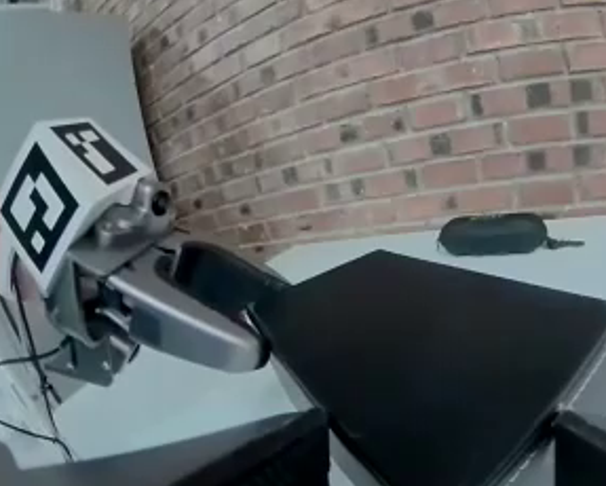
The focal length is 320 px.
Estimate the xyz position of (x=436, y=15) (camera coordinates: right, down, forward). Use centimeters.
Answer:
(20.2, -41.8, 47.5)

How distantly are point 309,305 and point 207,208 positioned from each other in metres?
0.887

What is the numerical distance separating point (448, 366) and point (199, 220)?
1.016 m

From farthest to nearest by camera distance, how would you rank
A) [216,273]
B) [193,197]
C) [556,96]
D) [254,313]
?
[193,197] > [556,96] > [216,273] > [254,313]

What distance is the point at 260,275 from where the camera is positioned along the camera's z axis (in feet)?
0.858

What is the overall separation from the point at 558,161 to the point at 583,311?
0.490 metres

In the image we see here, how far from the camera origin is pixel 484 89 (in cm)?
46.7

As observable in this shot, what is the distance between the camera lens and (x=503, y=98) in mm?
451

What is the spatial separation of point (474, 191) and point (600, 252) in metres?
0.282

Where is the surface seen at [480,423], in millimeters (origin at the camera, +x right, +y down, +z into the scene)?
(47, 53, 73)

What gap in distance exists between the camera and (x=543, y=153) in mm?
436

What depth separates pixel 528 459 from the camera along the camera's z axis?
6.0 centimetres

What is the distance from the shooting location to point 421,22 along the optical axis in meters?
0.494

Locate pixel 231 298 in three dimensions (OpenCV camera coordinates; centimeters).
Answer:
(-5.7, 4.3, 26.4)

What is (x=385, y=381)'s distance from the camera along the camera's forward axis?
0.335 feet

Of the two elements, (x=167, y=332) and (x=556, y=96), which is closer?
(x=167, y=332)

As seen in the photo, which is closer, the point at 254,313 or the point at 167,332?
the point at 167,332

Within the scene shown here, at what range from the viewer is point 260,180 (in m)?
0.836

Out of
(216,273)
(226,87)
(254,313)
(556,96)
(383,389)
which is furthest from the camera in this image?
(226,87)

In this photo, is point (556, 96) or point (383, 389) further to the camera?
point (556, 96)

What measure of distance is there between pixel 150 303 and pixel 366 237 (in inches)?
22.74

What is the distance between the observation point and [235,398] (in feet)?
1.025

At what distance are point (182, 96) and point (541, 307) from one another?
3.346 ft
